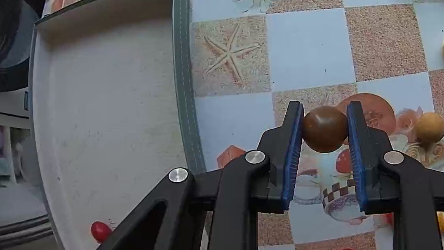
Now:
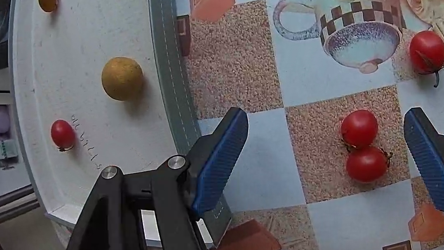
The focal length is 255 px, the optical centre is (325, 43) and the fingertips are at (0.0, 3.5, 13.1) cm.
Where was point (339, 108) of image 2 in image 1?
[332, 245]
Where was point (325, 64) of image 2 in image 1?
[324, 220]
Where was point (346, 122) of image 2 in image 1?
out of view
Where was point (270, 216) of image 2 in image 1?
out of view
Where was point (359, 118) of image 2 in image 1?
out of view
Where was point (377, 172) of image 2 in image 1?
out of view
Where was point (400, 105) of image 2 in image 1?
[376, 242]
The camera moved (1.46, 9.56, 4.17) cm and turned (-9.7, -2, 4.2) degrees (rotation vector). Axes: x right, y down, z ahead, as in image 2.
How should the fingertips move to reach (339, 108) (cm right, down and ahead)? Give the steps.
Match in image 1: (332, 245)
Lens distortion: too large to triangulate
Depth ≈ 14.0 cm
Right of the camera = (x - centre x) × depth / focal length = (339 - 325) × 14.0 / 255 = 0.8 cm
Down from the camera = (y - centre y) × depth / focal length = (108 - 43) × 14.0 / 255 = 3.6 cm
From the fingertips = (right, down, depth) - fingertips = (0.8, 3.6, 14.0) - (0.0, 3.5, 13.1) = (0.8, 0.1, 0.9) cm
Between the fingers? maybe
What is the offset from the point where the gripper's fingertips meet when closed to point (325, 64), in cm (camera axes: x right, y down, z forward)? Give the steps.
Match in image 1: (324, 220)
Lens distortion: too large to triangulate
Depth ≈ 14.3 cm
Right of the camera = (x - centre x) × depth / focal length = (325 - 325) × 14.3 / 255 = 0.0 cm
Down from the camera = (y - centre y) × depth / focal length = (64 - 43) × 14.3 / 255 = 1.2 cm
From the fingertips = (right, down, depth) - fingertips = (0.0, 1.2, 14.3) - (0.0, 3.5, 13.1) = (0.0, -2.3, 1.2) cm
Between the fingers? no
